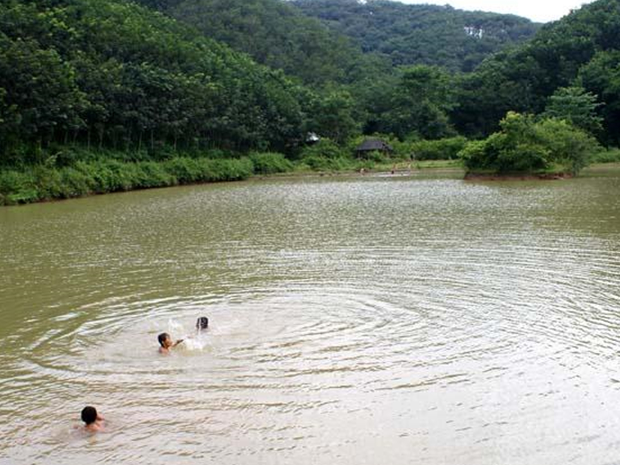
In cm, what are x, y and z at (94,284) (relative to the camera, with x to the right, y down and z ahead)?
(-416, 100, 1386)

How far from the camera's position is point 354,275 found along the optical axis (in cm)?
1398

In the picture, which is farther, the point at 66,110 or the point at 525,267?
the point at 66,110

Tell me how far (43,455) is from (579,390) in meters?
5.41

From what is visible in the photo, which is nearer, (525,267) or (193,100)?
(525,267)

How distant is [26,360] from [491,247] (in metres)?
11.2

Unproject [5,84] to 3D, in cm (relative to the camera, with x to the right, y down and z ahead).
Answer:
(-1664, -810, 3963)

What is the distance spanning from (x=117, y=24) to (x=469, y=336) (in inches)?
2190

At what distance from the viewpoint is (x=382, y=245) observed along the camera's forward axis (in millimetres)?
17866

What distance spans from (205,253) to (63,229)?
8.33m

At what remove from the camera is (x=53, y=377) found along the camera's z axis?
8.46 m

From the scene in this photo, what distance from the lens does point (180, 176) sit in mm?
51956

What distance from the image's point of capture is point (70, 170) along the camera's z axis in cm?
4129

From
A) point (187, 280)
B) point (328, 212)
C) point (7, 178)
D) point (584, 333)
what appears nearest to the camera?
point (584, 333)

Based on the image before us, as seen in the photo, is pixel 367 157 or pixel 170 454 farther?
pixel 367 157

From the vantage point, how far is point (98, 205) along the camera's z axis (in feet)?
112

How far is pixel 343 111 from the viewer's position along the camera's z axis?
72.8 metres

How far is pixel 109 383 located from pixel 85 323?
2.91 m

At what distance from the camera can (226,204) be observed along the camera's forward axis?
3267 cm

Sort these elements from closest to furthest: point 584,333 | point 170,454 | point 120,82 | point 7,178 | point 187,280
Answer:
point 170,454 → point 584,333 → point 187,280 → point 7,178 → point 120,82

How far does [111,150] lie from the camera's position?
170 ft

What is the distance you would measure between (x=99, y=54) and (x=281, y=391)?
2018 inches

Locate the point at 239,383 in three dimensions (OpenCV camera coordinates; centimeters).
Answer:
(-79, 170, 803)
